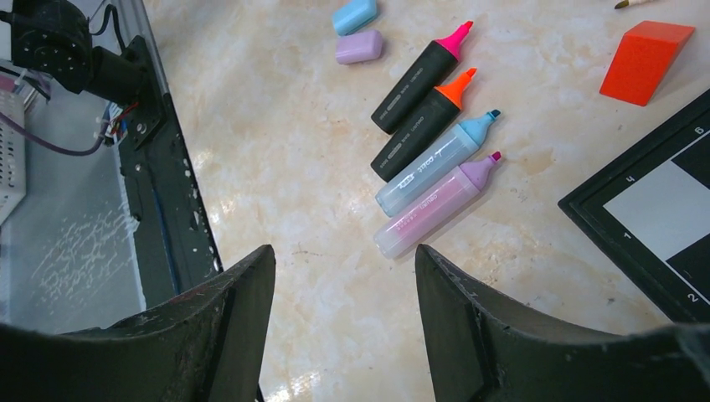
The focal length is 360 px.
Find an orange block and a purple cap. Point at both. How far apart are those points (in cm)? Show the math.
Orange block: at (654, 41), depth ≈ 18.6 cm
Purple cap: at (358, 48), depth ≈ 30.1 cm
Gap in the image plane ≈ 15.9 cm
Depth gap = 30.1 − 18.6 = 11.5 cm
Total distance = √(gap in the image plane² + depth gap²) = √(15.9² + 11.5²) = 19.6 cm
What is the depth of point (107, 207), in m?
0.496
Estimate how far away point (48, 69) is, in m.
0.411
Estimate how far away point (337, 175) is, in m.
0.307
